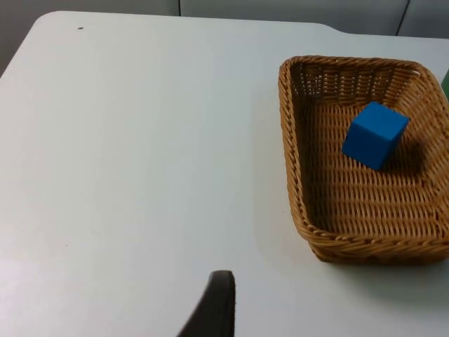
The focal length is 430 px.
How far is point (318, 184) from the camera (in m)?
0.503
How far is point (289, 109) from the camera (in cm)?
51.1
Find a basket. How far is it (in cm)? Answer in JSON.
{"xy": [291, 161], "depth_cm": 45.2}
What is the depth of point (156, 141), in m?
0.556
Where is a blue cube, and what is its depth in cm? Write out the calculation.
Pixel: (375, 135)
Opposite edges: (360, 161), (387, 107)
Size in the image = sqrt((387 - 360)^2 + (161 - 107)^2) = 60 px
Real size: about 7.0 cm
Depth = focal length * real size / size in the image = 430 * 7.0 / 60 = 50.2 cm
